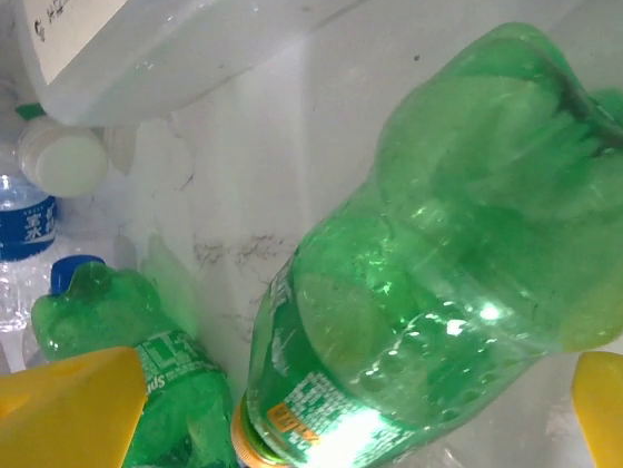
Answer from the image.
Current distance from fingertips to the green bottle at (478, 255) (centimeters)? About 3.8 cm from the green bottle at (478, 255).
